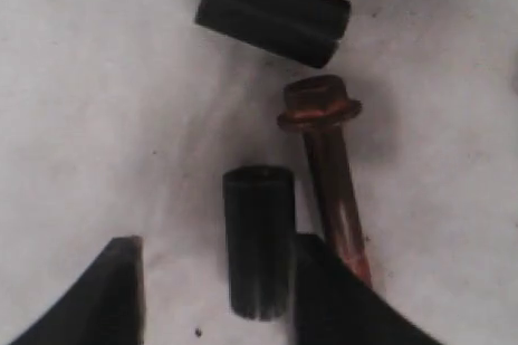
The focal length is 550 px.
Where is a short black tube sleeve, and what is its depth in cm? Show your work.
Pixel: (260, 239)
Opposite edges: (257, 165), (264, 320)
Apparent size = √((264 − 257)² + (320 − 165)²) = 155 px
Physical size ≈ 3.7 cm
Distance = focal length × physical size / apparent size = 550 × 3.7 / 155 = 13.1 cm
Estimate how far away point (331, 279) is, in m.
0.093
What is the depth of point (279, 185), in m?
0.130
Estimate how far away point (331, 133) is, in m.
0.132
